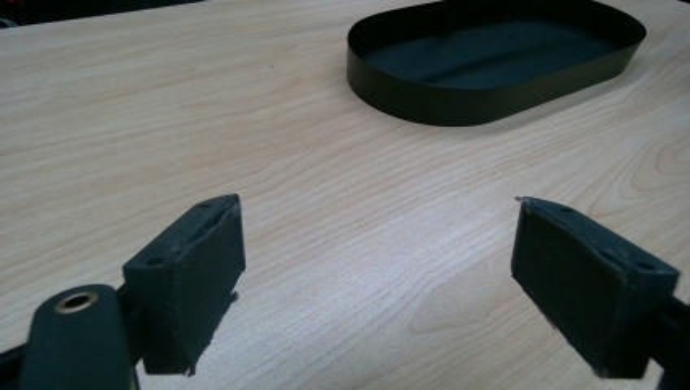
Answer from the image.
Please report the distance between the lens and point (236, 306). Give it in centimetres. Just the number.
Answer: 15.2
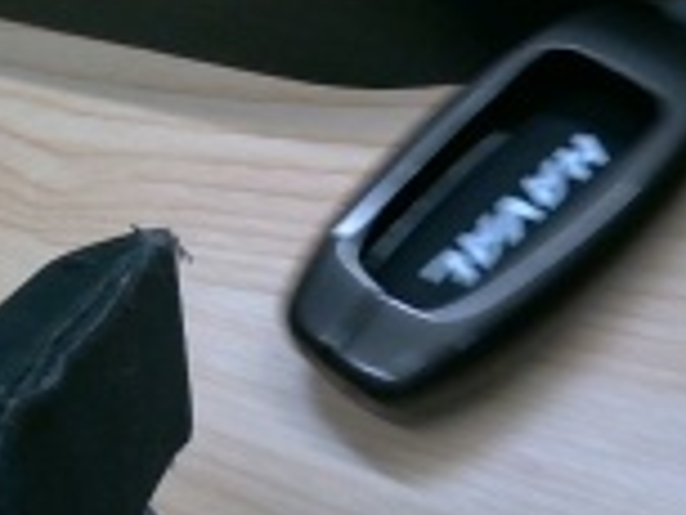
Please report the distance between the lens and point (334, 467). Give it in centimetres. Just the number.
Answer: 14.1
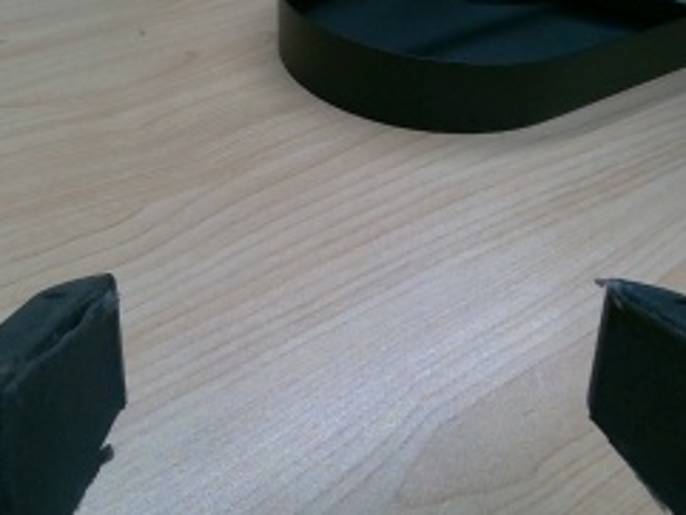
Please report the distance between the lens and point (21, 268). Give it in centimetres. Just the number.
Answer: 18.3
